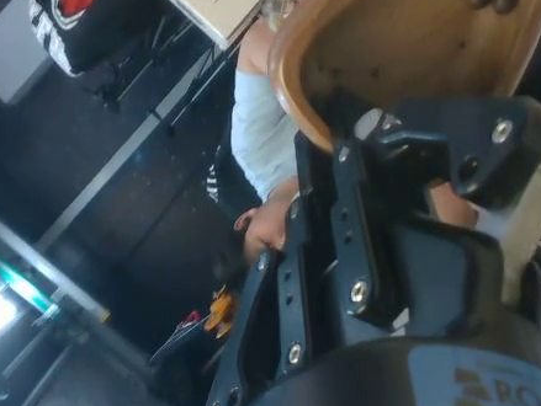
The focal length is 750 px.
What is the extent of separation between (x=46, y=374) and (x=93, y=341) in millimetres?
455

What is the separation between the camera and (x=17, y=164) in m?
3.82

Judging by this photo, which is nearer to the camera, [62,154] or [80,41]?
[80,41]

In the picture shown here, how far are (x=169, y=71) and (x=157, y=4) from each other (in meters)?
1.41

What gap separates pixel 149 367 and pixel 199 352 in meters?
0.26

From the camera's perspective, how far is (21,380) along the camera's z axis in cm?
312.3

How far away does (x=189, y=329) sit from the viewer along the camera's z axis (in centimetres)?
326.3

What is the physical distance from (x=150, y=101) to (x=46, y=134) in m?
0.56

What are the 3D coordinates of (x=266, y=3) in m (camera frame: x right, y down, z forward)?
(-0.006, -0.305, 1.160)

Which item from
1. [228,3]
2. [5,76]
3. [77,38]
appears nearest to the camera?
[228,3]

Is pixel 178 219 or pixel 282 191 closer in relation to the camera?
pixel 282 191

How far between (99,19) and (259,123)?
2.805 ft

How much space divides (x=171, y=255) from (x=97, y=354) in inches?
24.69

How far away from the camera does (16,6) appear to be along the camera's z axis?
3.61 metres

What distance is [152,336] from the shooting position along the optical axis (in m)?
3.91

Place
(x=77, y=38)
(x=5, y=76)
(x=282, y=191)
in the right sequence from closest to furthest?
1. (x=282, y=191)
2. (x=77, y=38)
3. (x=5, y=76)

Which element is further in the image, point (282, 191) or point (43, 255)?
point (43, 255)

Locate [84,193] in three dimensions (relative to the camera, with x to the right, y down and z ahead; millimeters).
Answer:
(-960, -48, 3853)

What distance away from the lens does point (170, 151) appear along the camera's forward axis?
12.598ft

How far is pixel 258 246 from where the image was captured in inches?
59.52

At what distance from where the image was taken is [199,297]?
3894 mm

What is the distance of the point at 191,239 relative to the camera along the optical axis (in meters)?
3.87

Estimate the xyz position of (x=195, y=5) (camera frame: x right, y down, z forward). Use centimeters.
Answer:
(-10.4, -27.2, 104.7)
